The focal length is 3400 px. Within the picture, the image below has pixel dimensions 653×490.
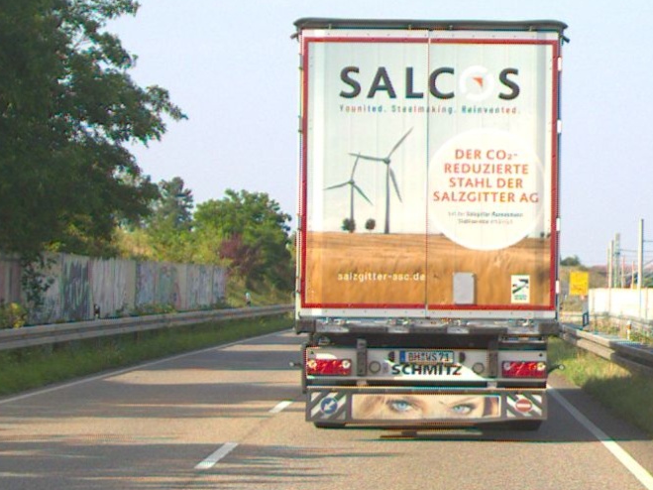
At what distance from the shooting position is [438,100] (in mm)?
31920

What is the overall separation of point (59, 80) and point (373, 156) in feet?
112

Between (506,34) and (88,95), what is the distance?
1529 inches

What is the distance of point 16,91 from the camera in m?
66.5

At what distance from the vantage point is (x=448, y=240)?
3181cm

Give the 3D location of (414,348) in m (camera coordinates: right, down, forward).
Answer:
(1.00, 1.16, 38.30)

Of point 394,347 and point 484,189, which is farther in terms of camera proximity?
point 394,347

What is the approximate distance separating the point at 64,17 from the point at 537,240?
105 ft

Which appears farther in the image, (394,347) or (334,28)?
(394,347)

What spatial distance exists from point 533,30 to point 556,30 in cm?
21

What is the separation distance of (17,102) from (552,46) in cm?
3228

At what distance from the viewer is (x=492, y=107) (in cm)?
3188

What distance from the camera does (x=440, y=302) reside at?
31.8 m

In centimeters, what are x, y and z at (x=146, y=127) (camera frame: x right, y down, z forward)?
(-386, -251, 7320)

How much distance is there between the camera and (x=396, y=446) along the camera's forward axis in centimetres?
3128

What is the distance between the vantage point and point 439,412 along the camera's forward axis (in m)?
31.9

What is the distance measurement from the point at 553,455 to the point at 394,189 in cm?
361

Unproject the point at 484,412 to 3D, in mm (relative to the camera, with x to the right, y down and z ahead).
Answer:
(1483, 1560, 31884)

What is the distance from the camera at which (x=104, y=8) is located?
7247 cm

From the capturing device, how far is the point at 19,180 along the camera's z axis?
206 feet
